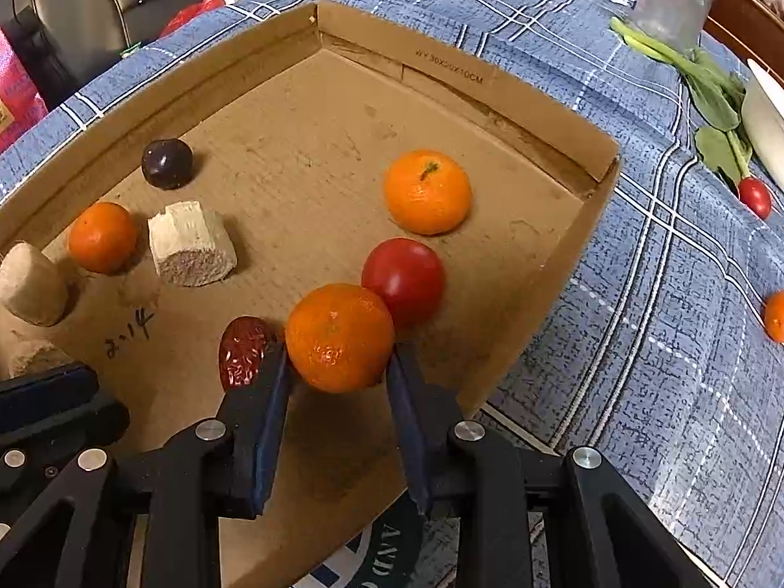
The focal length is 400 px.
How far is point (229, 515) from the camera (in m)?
0.062
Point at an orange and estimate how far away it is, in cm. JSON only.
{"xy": [338, 328], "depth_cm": 10.8}
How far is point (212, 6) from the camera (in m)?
0.594
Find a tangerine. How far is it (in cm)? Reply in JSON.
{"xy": [101, 240], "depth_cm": 15.1}
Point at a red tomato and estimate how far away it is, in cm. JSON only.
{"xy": [403, 269], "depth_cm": 13.1}
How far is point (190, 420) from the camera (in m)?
0.132
